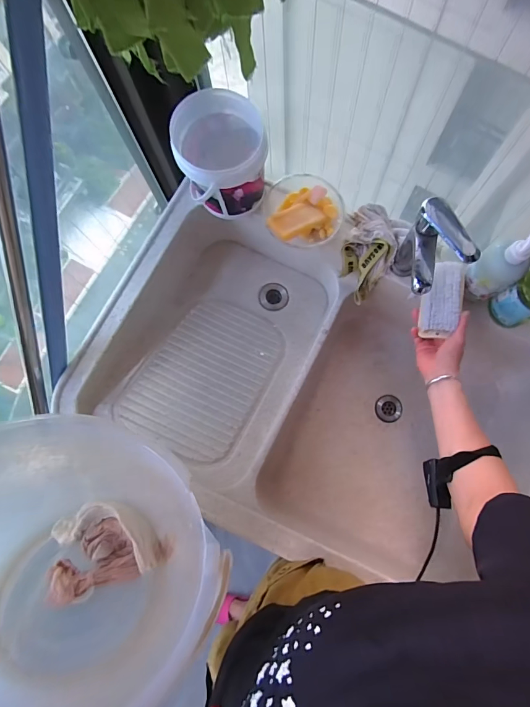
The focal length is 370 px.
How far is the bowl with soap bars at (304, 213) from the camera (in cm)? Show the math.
Endpoints: (263, 210), (344, 210)
Actual size ≈ 14.8 cm
Size in the image = 344 - 263 = 81 px
Distance = focal length · actual size / size in the image = 370 · 14.8 / 81 = 67.6 cm
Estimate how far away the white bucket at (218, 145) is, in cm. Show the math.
Endpoints: (218, 88), (218, 216)
Actual size ≈ 21.8 cm
Size in the image = 216 - 88 = 128 px
Distance = focal length · actual size / size in the image = 370 · 21.8 / 128 = 63.0 cm
